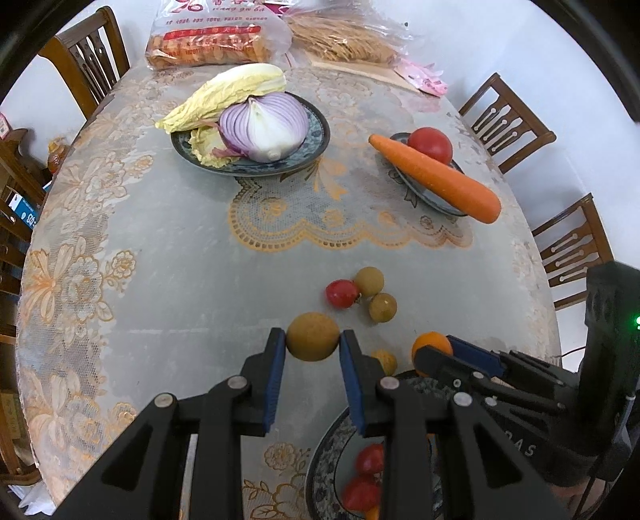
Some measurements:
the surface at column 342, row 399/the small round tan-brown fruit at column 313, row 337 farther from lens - the surface at column 342, row 399
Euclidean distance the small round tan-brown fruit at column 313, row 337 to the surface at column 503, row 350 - 28.2 cm
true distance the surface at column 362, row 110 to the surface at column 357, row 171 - 15.9 cm
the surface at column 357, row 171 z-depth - 25.9 cm
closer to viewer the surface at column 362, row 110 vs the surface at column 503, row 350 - the surface at column 503, row 350
